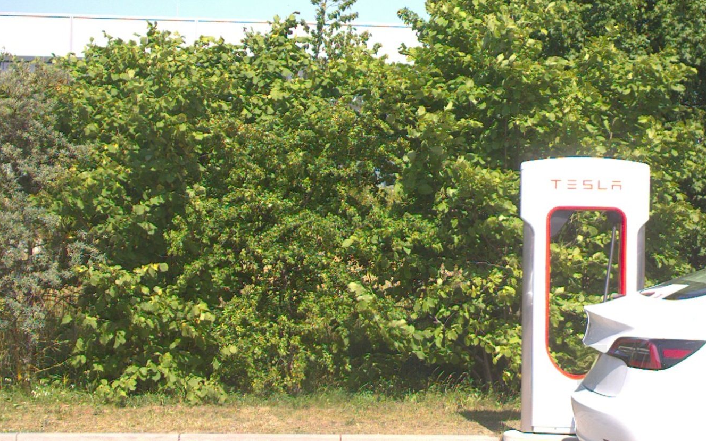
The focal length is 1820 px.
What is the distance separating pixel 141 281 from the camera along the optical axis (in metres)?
13.1

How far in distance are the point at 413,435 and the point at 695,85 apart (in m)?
3.62

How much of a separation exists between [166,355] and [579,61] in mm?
3743

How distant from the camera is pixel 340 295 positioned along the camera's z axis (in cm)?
1356

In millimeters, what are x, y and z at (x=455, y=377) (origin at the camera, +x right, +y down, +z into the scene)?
(826, 1258, 14653)

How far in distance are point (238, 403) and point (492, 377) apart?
7.01 feet

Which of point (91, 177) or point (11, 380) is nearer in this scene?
point (91, 177)

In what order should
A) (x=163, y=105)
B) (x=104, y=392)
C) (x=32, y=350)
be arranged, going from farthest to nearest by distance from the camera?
(x=32, y=350)
(x=104, y=392)
(x=163, y=105)

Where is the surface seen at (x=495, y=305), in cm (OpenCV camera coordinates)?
(105, 62, 1344)

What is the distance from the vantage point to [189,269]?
13.8 meters

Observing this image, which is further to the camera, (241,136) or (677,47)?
(677,47)

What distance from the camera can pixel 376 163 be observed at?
45.4 ft

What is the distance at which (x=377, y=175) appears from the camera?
44.6 feet

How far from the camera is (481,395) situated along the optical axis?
1368cm

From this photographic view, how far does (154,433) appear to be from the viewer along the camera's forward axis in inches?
461

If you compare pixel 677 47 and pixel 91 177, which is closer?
pixel 91 177

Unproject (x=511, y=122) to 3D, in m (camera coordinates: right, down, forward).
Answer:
(1.19, -0.73, 13.67)

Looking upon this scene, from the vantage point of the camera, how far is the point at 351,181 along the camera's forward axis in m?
13.7

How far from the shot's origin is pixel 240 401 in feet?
43.5

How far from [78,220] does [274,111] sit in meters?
1.92

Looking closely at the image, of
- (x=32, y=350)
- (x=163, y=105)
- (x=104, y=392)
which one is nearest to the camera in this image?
(x=163, y=105)

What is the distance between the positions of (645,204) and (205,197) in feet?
11.5

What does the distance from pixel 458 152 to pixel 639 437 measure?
14.8ft
